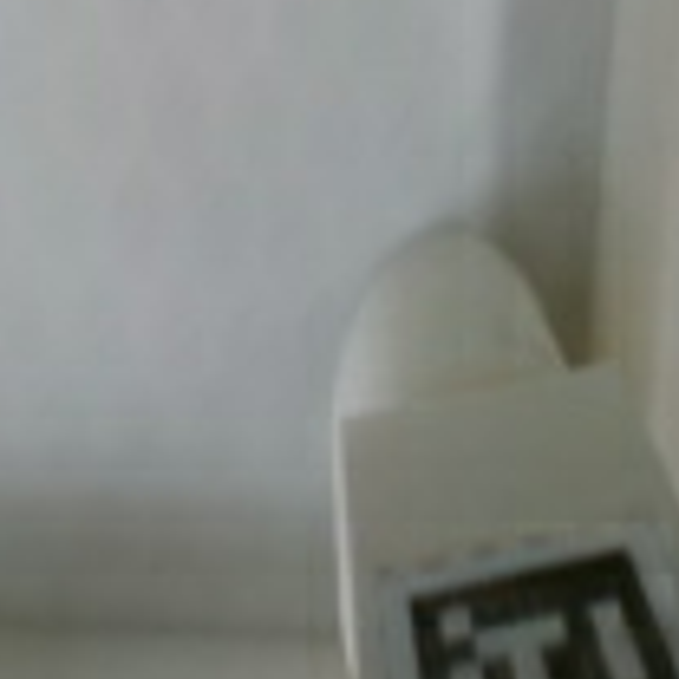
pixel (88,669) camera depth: 14.2 centimeters
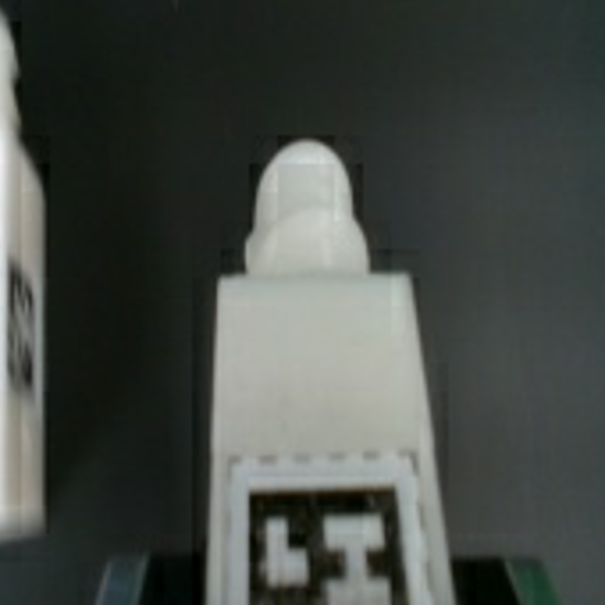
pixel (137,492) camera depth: 17.2 centimeters
